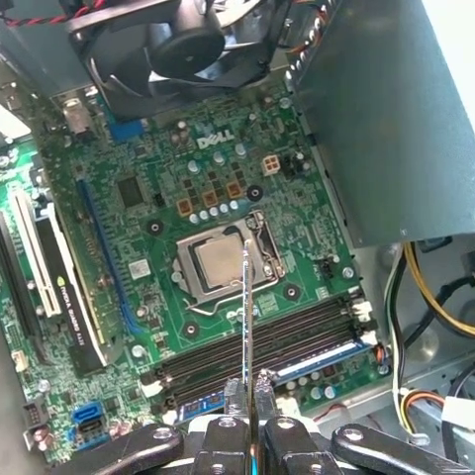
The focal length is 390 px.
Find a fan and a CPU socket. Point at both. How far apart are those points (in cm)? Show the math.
Fan: pixel (156, 56), depth ≈ 17.9 cm
CPU socket: pixel (209, 262), depth ≈ 27.1 cm
Gap across the image ≈ 10.1 cm
Depth gap = 27.1 − 17.9 = 9.2 cm
Total distance = √(gap across the image² + depth gap²) = √(10.1² + 9.2²) = 13.7 cm
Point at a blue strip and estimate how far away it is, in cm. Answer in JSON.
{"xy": [83, 187], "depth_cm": 26.5}
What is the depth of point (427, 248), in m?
0.299
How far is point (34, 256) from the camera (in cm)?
25.5
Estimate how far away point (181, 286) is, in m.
0.272
